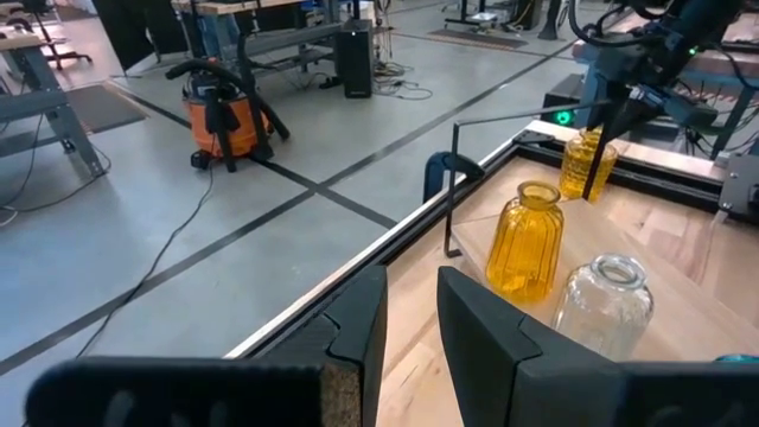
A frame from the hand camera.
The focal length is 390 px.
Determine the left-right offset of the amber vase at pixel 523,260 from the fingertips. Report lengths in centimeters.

Right by 12.0 cm.

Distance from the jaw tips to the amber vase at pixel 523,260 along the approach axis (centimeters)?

22.4 cm.

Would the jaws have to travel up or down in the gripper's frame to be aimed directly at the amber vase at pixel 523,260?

Down.

